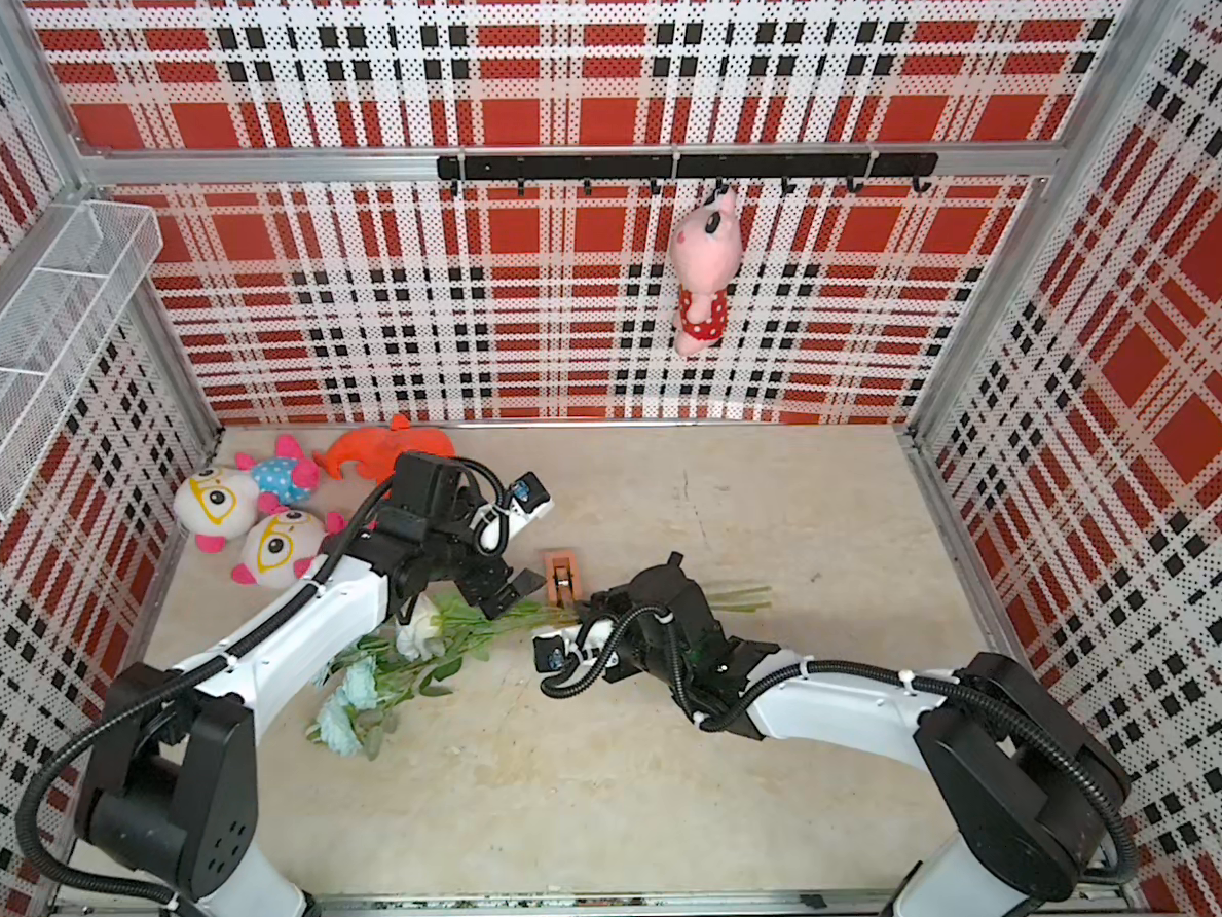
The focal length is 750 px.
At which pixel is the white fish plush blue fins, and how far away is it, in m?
(214, 504), 1.046 m
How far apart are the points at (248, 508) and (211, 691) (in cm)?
63.9
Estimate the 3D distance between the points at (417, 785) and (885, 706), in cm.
55.2
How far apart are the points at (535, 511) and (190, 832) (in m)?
0.43
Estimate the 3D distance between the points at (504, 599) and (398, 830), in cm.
29.3
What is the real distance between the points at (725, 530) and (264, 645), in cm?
75.3
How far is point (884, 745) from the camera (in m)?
0.54
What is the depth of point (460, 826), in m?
0.85
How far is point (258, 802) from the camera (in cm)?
49.7
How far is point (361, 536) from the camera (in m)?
0.66
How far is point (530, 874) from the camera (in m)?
0.82
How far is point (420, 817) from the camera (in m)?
0.85
